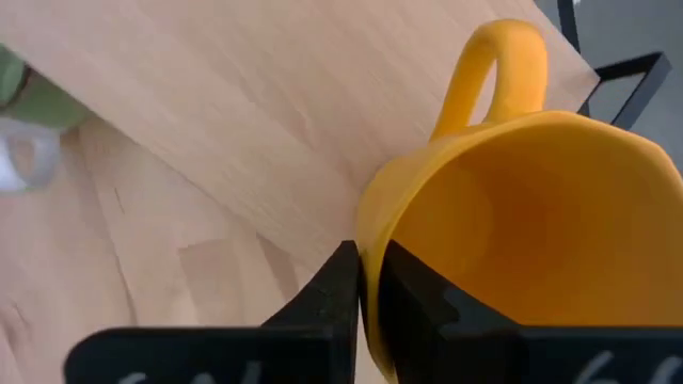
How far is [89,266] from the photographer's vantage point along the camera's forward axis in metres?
0.29

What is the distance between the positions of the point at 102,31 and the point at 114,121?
0.04 meters

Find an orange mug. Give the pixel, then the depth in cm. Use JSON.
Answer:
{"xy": [512, 203], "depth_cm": 14.5}

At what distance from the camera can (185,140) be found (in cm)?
16.6

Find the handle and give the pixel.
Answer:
(481, 72)

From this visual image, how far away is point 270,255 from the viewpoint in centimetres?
31.9

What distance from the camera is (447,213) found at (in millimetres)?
157

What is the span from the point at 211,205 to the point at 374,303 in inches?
9.91

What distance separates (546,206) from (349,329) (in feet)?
0.35

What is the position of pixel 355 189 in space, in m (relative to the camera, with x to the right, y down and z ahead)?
(0.009, -0.003, 0.187)

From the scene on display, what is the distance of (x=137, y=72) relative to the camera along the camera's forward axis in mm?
159

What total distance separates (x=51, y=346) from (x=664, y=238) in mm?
394

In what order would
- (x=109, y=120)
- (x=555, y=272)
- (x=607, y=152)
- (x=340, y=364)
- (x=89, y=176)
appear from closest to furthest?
(x=340, y=364)
(x=607, y=152)
(x=555, y=272)
(x=109, y=120)
(x=89, y=176)

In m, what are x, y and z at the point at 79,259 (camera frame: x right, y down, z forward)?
(-0.215, 0.054, 0.284)

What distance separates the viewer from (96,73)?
155 mm

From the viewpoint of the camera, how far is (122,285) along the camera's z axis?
0.29 meters

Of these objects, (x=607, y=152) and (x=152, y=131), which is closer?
(x=607, y=152)

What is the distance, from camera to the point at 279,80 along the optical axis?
0.17 metres

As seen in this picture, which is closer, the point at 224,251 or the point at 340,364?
the point at 340,364
